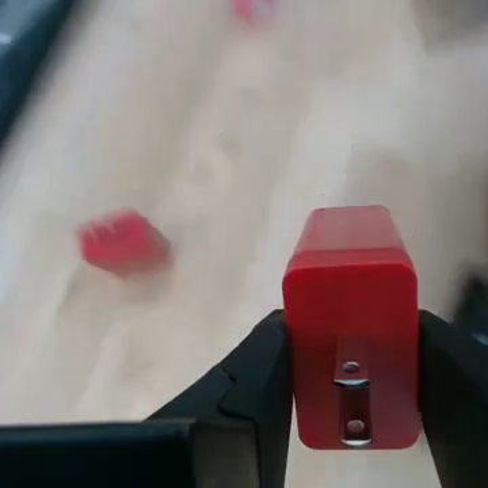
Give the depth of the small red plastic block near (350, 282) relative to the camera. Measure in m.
Its depth is about 0.090 m.
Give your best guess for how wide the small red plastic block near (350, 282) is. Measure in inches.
I'd put it at 1.1 in.
